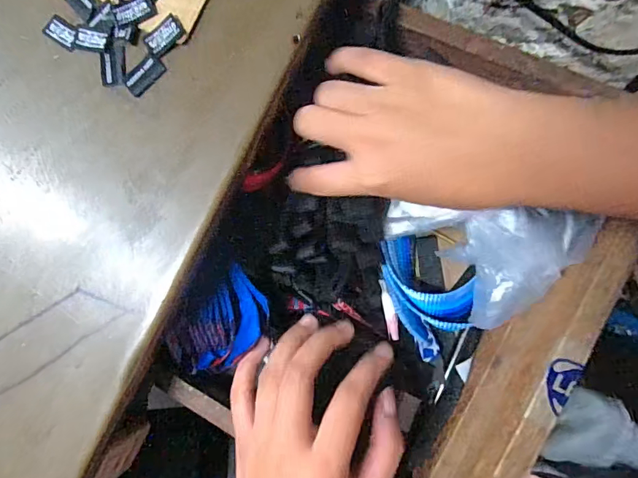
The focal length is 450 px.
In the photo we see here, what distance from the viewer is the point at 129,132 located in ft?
0.842

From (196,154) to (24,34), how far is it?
0.458 feet

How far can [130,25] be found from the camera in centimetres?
25.7

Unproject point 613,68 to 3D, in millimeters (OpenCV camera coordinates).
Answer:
(207, -122, 333)

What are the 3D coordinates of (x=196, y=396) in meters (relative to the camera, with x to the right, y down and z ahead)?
(-0.082, 0.104, 0.289)

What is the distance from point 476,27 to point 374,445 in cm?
31.4

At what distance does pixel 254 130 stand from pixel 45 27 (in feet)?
0.498

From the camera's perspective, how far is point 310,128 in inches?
9.94

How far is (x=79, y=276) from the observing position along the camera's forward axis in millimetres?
254

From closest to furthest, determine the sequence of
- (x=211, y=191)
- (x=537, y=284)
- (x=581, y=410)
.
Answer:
(x=211, y=191)
(x=537, y=284)
(x=581, y=410)

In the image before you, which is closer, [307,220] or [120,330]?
[120,330]

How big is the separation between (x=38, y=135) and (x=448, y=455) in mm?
326

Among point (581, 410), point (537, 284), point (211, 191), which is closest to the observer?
point (211, 191)

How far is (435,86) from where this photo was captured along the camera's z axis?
0.227m

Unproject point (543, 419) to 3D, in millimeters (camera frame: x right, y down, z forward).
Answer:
(118, 96, 247)

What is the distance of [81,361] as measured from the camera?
251 mm

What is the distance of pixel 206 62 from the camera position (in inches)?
10.04

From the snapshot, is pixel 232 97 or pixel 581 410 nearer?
pixel 232 97

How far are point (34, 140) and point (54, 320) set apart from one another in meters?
0.111

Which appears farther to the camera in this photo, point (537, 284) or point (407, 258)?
point (407, 258)

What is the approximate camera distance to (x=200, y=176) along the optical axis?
24.8 cm

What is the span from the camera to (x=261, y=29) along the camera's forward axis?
25.3cm

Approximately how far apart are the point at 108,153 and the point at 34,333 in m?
0.115
